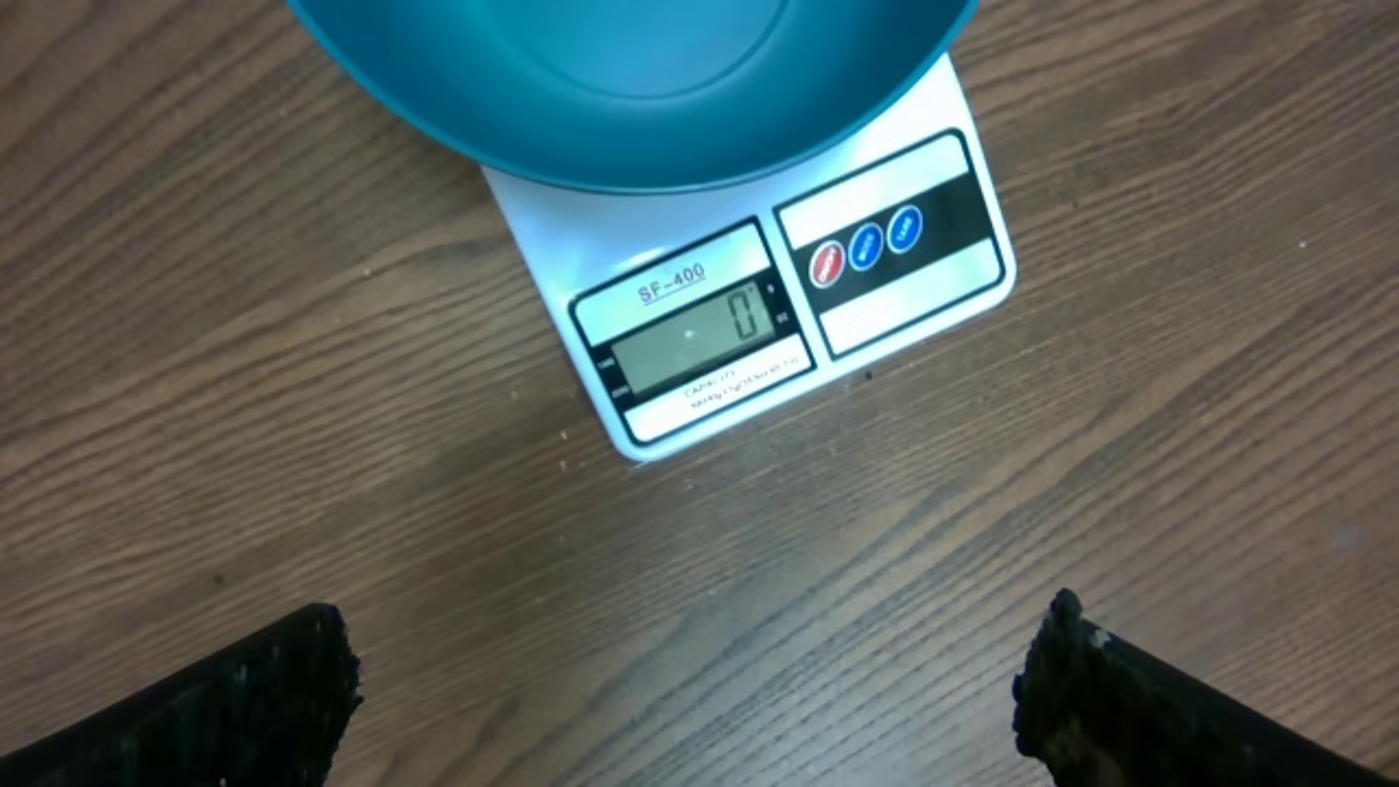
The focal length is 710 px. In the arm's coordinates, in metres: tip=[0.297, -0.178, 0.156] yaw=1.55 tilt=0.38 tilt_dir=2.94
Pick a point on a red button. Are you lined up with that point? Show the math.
Red button: pixel (827, 261)
Where the gripper would land: (666, 460)
Gap right in the image ~ 0.052 m
Gap up in the image ~ 0.067 m
Image right, in the arm's axes = (cos(yaw), sin(yaw)) = (cos(1.55), sin(1.55)) = (0.021, 1.000)
Image up, in the arm's axes = (-sin(yaw), cos(yaw)) = (-1.000, 0.021)
Move = gap right * image right + gap up * image up = 0.052 * (0.021, 1.000) + 0.067 * (-1.000, 0.021) = (-0.066, 0.053) m
Target = tip + move = (0.297, -0.178) + (-0.066, 0.053) = (0.231, -0.125) m
Distance to move = sqrt((-0.066)**2 + 0.053**2) = 0.085 m
Lined up (within 0.02 m)? 0.085 >= 0.02, so no
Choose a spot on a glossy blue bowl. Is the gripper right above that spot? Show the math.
Glossy blue bowl: pixel (635, 97)
Where the gripper would land: (666, 460)
Gap right in the image ~ -0.011 m
Gap up in the image ~ 0.111 m
Image right, in the arm's axes = (cos(yaw), sin(yaw)) = (cos(1.55), sin(1.55)) = (0.021, 1.000)
Image up, in the arm's axes = (-sin(yaw), cos(yaw)) = (-1.000, 0.021)
Move = gap right * image right + gap up * image up = -0.011 * (0.021, 1.000) + 0.111 * (-1.000, 0.021) = (-0.111, -0.009) m
Target = tip + move = (0.297, -0.178) + (-0.111, -0.009) = (0.186, -0.187) m
Distance to move = sqrt((-0.111)**2 + (-0.009)**2) = 0.111 m
Lined up (within 0.02 m)? 0.111 >= 0.02, so no
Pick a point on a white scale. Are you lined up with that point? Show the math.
White scale: pixel (735, 291)
Where the gripper would land: (666, 460)
Gap right in the image ~ 0.022 m
Gap up in the image ~ 0.056 m
Image right, in the arm's axes = (cos(yaw), sin(yaw)) = (cos(1.55), sin(1.55)) = (0.021, 1.000)
Image up, in the arm's axes = (-sin(yaw), cos(yaw)) = (-1.000, 0.021)
Move = gap right * image right + gap up * image up = 0.022 * (0.021, 1.000) + 0.056 * (-1.000, 0.021) = (-0.056, 0.023) m
Target = tip + move = (0.297, -0.178) + (-0.056, 0.023) = (0.241, -0.155) m
Distance to move = sqrt((-0.056)**2 + 0.023**2) = 0.061 m
Lined up (within 0.02 m)? 0.061 >= 0.02, so no
